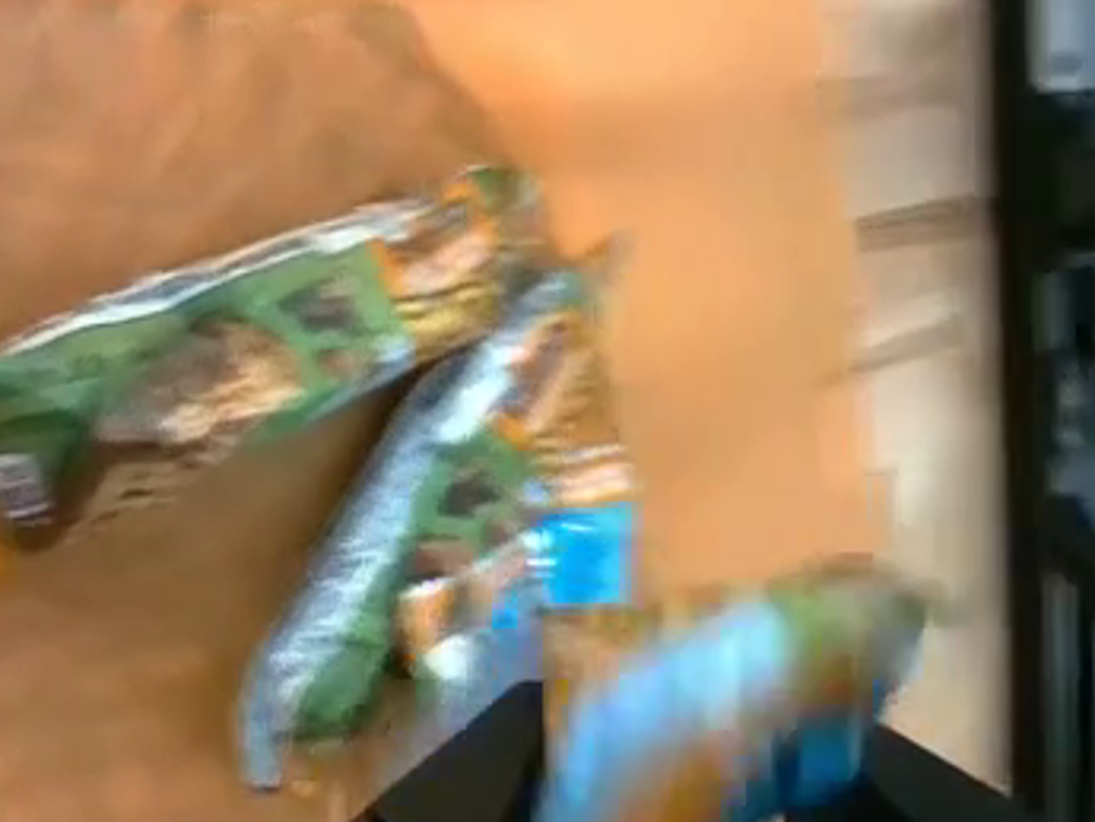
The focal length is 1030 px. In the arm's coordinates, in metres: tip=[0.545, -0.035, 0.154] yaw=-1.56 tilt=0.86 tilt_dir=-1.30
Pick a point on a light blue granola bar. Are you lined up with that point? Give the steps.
Light blue granola bar: pixel (712, 731)
Going straight down, the gripper lands at: (144, 591)
Error right in the picture: about -0.018 m (measured parallel to the ground, though from here the point appears right of the landing spot)
Error up in the picture: about 0.008 m (measured parallel to the ground, though from here the point appears below the landing spot)
Picture right, in the arm's axes = (cos(yaw), sin(yaw)) = (cos(-1.56), sin(-1.56)) = (0.011, -1.000)
Picture up, in the arm's axes = (-sin(yaw), cos(yaw)) = (1.000, 0.011)
Move = error right * picture right + error up * picture up = -0.018 * (0.011, -1.000) + 0.008 * (1.000, 0.011) = (0.008, 0.018) m
Goal = tip + move = (0.545, -0.035) + (0.008, 0.018) = (0.553, -0.017) m
Distance to move = sqrt(0.008^2 + 0.018^2) = 0.01970 m
Lined up (within 0.02 m)? 0.01970 < 0.02, so yes
